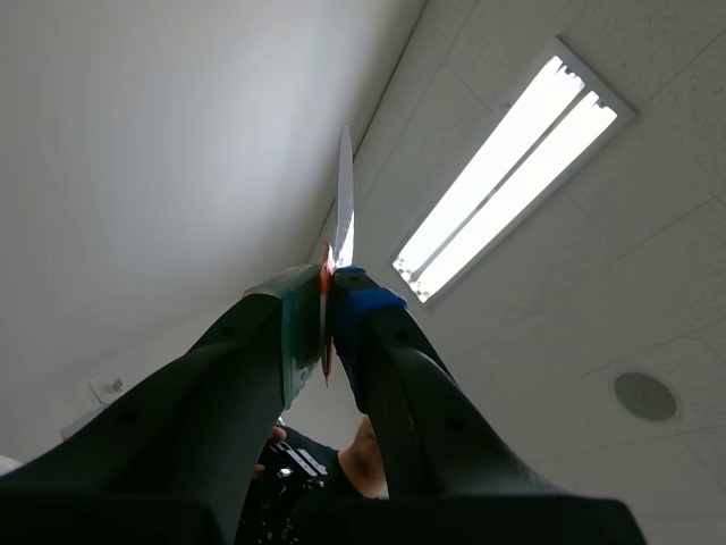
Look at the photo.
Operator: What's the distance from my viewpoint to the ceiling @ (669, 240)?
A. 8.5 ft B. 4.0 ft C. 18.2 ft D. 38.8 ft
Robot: B
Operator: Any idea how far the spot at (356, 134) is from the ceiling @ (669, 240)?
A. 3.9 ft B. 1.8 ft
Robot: A
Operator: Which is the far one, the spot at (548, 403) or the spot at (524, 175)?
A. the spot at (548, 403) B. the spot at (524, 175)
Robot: A
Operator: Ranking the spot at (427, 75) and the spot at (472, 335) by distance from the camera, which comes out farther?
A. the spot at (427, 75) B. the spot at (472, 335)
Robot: B
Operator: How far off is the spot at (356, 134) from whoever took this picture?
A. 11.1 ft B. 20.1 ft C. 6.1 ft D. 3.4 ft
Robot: C
